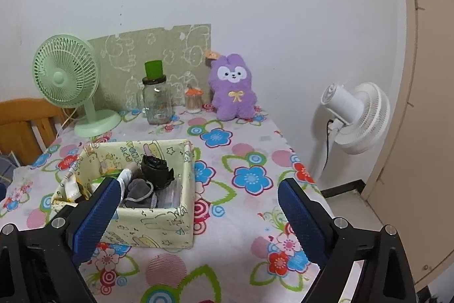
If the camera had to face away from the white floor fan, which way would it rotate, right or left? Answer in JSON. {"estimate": "left"}
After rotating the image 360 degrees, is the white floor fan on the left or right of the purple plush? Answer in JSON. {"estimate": "right"}
